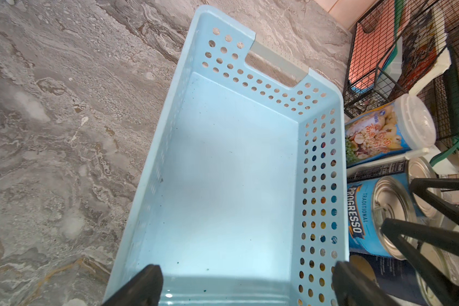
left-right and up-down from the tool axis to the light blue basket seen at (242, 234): 0.7 cm left, then 8.8 cm down
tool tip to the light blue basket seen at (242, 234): 13.7 cm
